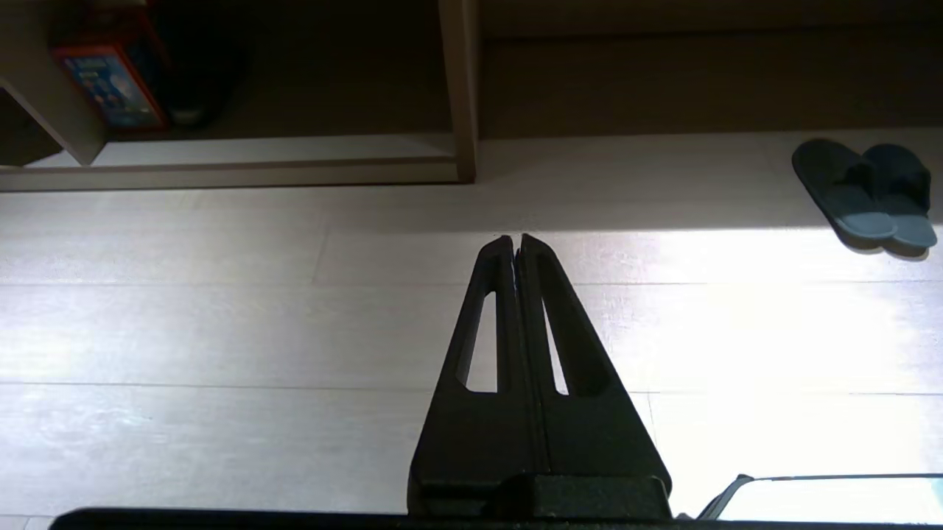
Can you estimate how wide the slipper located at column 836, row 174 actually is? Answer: About 12.4 cm.
